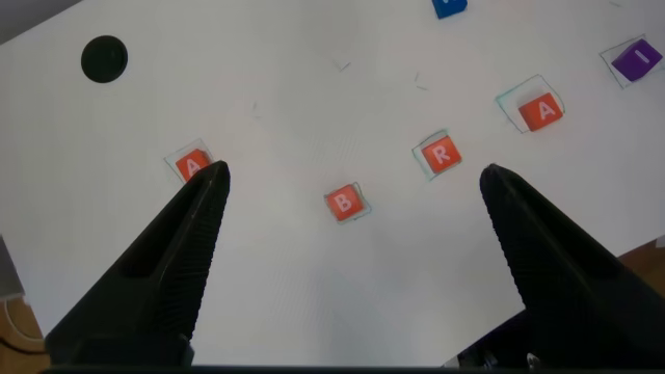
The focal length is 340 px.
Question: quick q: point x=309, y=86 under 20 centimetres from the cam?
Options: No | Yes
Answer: No

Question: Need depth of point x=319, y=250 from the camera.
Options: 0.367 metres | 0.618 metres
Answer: 0.367 metres

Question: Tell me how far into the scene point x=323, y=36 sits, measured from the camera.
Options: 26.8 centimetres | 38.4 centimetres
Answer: 38.4 centimetres

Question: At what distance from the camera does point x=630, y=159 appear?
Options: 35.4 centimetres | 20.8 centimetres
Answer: 35.4 centimetres

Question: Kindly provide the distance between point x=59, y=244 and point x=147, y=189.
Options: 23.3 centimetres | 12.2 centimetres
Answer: 12.2 centimetres

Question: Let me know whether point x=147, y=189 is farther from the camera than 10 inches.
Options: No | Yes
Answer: Yes

